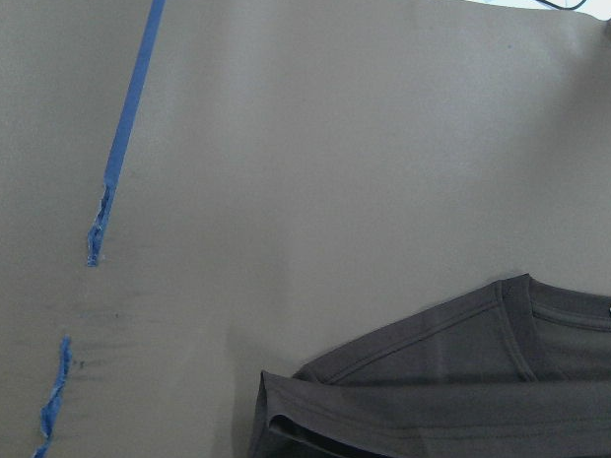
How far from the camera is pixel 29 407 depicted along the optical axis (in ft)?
0.850

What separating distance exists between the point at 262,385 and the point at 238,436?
1.26 inches

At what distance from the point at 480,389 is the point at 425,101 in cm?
20.7

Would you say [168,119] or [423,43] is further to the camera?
[423,43]

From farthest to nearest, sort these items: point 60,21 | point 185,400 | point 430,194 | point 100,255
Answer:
point 60,21 > point 430,194 > point 100,255 > point 185,400

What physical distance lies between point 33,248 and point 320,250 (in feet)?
0.594

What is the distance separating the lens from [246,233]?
0.302 m

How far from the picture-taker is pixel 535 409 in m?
0.278

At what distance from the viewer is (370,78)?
1.146ft

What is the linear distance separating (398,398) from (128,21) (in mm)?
330

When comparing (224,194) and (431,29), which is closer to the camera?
(224,194)

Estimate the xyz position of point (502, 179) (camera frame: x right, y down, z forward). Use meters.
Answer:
(0.142, -0.035, 0.330)

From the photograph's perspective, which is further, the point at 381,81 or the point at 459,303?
the point at 381,81

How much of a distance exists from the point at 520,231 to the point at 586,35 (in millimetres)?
193

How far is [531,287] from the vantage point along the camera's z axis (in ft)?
0.999

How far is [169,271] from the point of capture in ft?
0.953

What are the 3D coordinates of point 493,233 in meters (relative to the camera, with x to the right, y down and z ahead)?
(0.129, 0.003, 0.315)

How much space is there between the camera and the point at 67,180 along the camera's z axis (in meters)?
0.305

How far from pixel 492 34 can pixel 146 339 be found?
34.7 cm

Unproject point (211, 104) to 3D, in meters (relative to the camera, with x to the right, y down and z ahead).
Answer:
(-0.068, -0.089, 0.331)

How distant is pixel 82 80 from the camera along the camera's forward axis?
330 mm

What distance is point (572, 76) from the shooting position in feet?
1.196

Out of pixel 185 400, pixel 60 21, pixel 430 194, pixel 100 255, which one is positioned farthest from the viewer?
pixel 60 21
